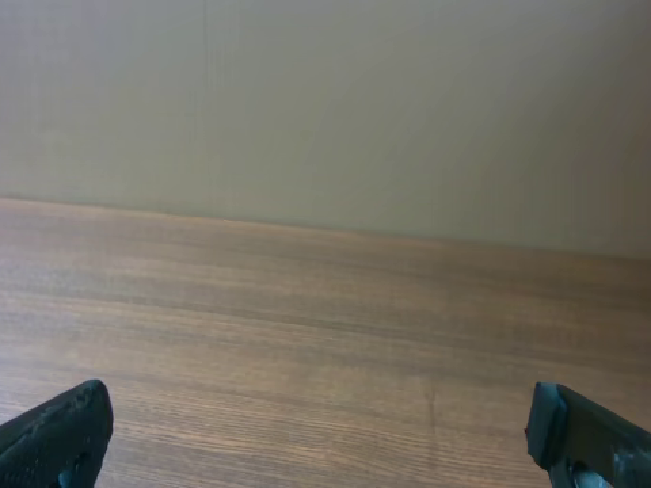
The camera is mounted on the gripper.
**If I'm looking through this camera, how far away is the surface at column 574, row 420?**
Its depth is about 3.2 inches.

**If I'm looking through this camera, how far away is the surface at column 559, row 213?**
Its depth is about 23.7 inches.

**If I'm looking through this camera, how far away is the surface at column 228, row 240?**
Its depth is about 23.0 inches.

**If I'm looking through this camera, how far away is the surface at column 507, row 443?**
Its depth is about 12.5 inches.

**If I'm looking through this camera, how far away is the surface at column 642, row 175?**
Its depth is about 22.4 inches.

